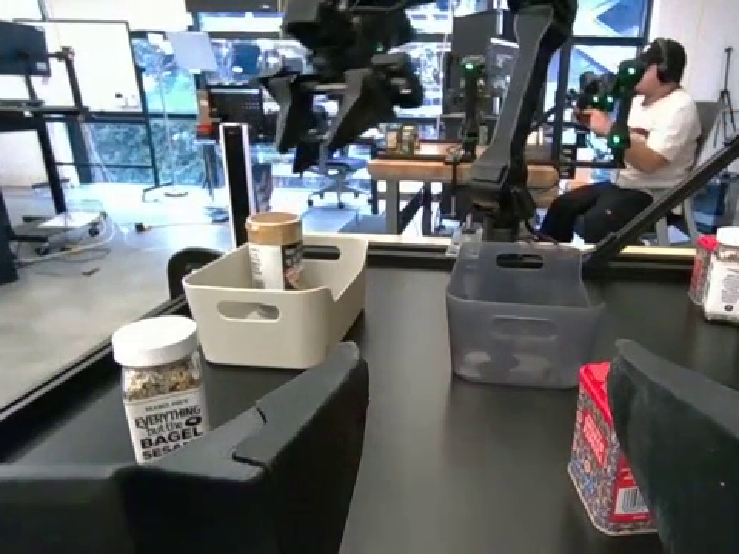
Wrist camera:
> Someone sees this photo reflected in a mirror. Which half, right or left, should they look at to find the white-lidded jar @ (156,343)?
right
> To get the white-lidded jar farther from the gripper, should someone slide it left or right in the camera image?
left
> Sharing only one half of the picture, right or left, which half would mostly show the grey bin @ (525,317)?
right
